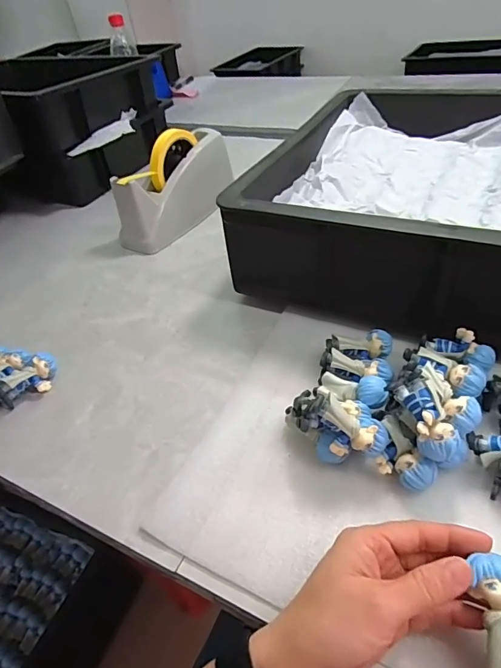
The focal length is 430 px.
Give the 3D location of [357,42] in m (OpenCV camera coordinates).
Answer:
(0.554, -1.509, 2.231)

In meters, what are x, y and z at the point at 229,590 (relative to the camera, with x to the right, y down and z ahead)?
(-0.014, 0.174, 0.293)

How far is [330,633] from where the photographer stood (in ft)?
0.71

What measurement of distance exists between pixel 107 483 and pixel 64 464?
0.05 meters

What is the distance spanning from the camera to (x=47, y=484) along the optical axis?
367mm

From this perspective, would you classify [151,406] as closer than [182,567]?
No

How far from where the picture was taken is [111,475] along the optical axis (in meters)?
0.36

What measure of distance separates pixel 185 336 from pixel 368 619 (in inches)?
13.05

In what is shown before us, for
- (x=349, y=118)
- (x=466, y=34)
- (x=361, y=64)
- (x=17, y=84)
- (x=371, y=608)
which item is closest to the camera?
(x=371, y=608)

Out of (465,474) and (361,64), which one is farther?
(361,64)

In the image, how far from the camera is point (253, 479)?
1.123 ft

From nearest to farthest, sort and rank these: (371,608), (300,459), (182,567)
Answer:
(371,608)
(182,567)
(300,459)

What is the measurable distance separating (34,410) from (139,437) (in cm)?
12.2

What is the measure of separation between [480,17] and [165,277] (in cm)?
234.9

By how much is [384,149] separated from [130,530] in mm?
557

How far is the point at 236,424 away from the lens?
0.39 metres

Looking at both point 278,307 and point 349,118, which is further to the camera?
point 349,118

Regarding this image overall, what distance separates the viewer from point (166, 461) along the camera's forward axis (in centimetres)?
36.9

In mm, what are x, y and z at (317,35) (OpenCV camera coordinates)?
(351, -1564, 2256)

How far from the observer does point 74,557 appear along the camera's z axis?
2.900ft

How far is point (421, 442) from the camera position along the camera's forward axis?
301 mm

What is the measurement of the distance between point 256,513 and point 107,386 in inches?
8.28

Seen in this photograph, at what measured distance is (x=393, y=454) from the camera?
1.052 ft
